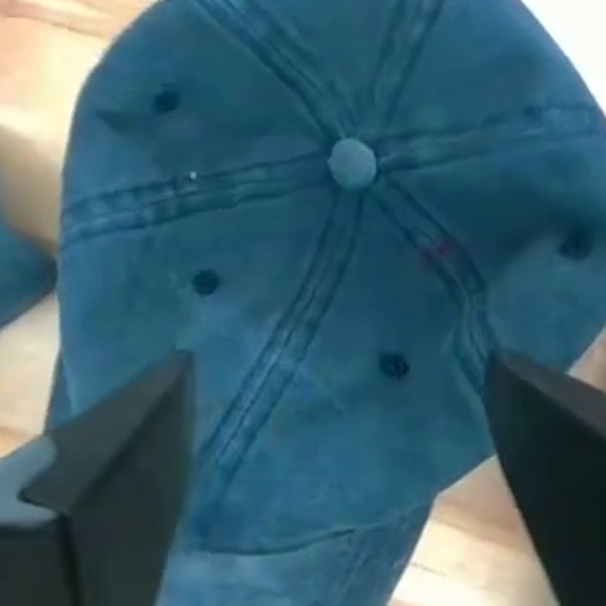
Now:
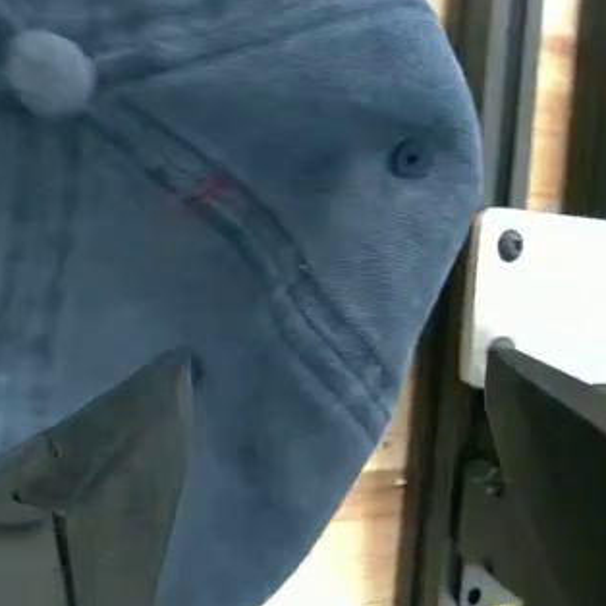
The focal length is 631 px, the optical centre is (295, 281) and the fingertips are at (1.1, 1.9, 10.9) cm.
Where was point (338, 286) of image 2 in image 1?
[500, 323]
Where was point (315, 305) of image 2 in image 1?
[484, 333]
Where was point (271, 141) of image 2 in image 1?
[482, 221]
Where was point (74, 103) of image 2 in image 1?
[362, 182]
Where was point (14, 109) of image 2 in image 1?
[329, 182]
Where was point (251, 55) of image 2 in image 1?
[475, 161]
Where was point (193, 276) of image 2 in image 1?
[417, 303]
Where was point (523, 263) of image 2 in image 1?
out of view
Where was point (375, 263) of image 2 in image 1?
[529, 312]
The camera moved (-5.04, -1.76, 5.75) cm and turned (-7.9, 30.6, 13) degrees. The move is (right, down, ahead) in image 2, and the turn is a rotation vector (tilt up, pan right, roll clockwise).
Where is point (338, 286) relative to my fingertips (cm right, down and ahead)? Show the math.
Same point in image 1: (500, 323)
Lens distortion: small
With the camera's turn undone = (500, 323) rotated by (7.9, -30.6, -13) degrees = (150, 227)
Disparity in x = 150 - 338 = -188 px
Pixels from centre = 150 - 295 = -145 px
Depth = (focal length * move right - pixels from centre * move ahead) / disparity = (631 * (-5.04) - (-145) * 5.75) / (-188) = (-3180.24 - (-833.75)) / (-188) = -2346.49 / (-188) = 12.5 cm
Right of the camera = (x - centre x) * depth / focal length = (338 - 295) * 12.5 / 631 = 0.9 cm
Down from the camera = (y - centre y) * depth / focal length = (286 - 281) * 12.5 / 631 = 0.1 cm
Offset = (right, down, depth) - fingertips = (0.9, 0.1, 12.5) - (1.1, 1.9, 10.9) = (-0.2, -1.8, 1.6) cm
Between the fingers? no
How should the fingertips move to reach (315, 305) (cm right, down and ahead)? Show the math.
Same point in image 1: (484, 333)
Lens distortion: small
With the camera's turn undone = (484, 333) rotated by (7.9, -30.6, -13) degrees = (138, 240)
Disparity in x = 138 - 315 = -177 px
Pixels from centre = 138 - 295 = -157 px
Depth = (focal length * move right - pixels from centre * move ahead) / disparity = (631 * (-5.04) - (-157) * 5.75) / (-177) = (-3180.24 - (-902.75)) / (-177) = -2277.49 / (-177) = 12.9 cm
Right of the camera = (x - centre x) * depth / focal length = (315 - 295) * 12.9 / 631 = 0.4 cm
Down from the camera = (y - centre y) * depth / focal length = (305 - 281) * 12.9 / 631 = 0.5 cm
Offset = (right, down, depth) - fingertips = (0.4, 0.5, 12.9) - (1.1, 1.9, 10.9) = (-0.7, -1.4, 2.0) cm
Between the fingers? no
